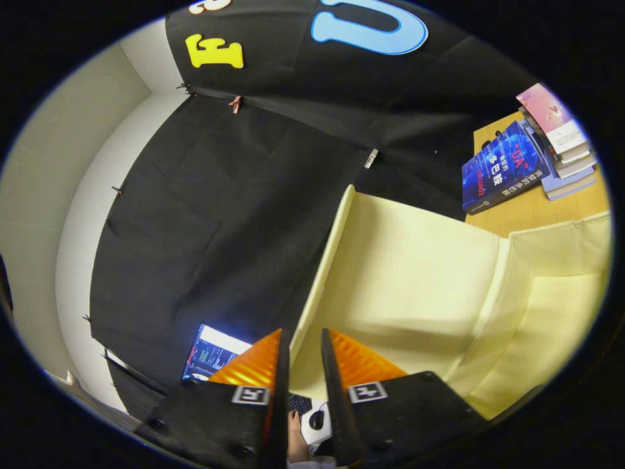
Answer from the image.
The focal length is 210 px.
pixel x=374, y=181 distance to camera = 82.6cm.
pixel x=187, y=271 depth (from camera) = 77.1cm.
measured distance pixel x=433, y=132 to pixel x=216, y=151 = 92.9cm.
pixel x=338, y=118 z-depth = 77.0cm.
